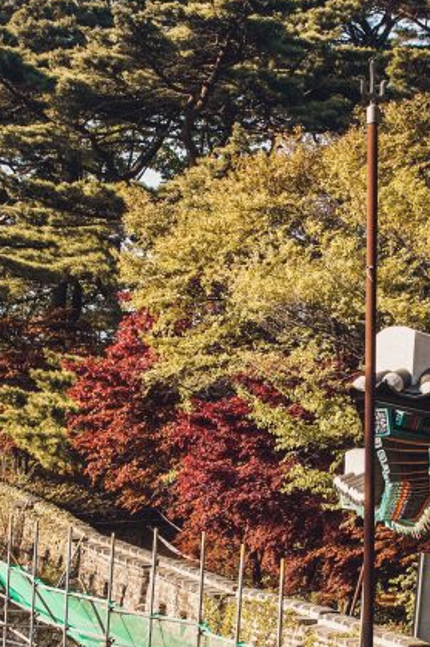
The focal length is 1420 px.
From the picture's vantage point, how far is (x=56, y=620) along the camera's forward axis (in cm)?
2178

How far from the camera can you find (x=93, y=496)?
1207 inches

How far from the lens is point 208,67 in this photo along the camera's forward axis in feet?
112

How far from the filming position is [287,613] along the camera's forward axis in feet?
69.4

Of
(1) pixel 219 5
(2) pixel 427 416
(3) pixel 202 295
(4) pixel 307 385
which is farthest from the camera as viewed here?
(1) pixel 219 5

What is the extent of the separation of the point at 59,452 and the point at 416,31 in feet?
48.5

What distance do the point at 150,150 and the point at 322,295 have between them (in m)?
14.8

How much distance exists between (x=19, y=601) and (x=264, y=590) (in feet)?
13.1

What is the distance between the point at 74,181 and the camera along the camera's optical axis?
36.1 metres

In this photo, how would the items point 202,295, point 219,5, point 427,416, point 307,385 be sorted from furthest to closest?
point 219,5 > point 202,295 > point 307,385 > point 427,416

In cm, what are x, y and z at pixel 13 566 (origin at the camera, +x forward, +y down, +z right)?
(2423, 416, -348)

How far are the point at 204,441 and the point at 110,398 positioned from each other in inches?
152

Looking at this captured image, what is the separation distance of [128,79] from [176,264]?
29.4 feet

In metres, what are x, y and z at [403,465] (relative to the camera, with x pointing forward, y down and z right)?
(12.87, 1.30, 1.72)

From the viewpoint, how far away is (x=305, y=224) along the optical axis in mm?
25739

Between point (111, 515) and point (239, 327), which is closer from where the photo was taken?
point (239, 327)

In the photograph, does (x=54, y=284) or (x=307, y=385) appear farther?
(x=54, y=284)

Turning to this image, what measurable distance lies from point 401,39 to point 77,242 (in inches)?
398

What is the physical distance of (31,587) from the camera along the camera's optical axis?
71.7ft

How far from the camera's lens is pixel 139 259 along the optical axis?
93.2 feet

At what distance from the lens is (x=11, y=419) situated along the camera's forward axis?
30.9 m

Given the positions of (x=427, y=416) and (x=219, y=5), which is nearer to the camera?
(x=427, y=416)

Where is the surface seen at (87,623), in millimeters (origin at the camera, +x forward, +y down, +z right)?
(21483, 4584, -1974)
